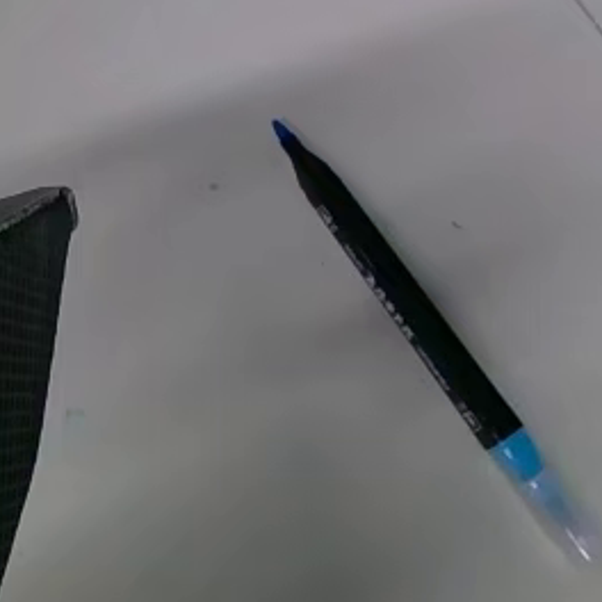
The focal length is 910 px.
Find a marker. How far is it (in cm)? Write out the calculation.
Position in the image: (486, 413)
Edges: (274, 127), (594, 557)
Size in the image = √((594 - 274)² + (557 - 127)²) = 536 px
Real size ≈ 14.1 cm
Distance = focal length · real size / size in the image = 910 · 14.1 / 536 = 23.9 cm
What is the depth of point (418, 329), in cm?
24.2
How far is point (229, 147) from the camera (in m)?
0.262
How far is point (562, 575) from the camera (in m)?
0.220
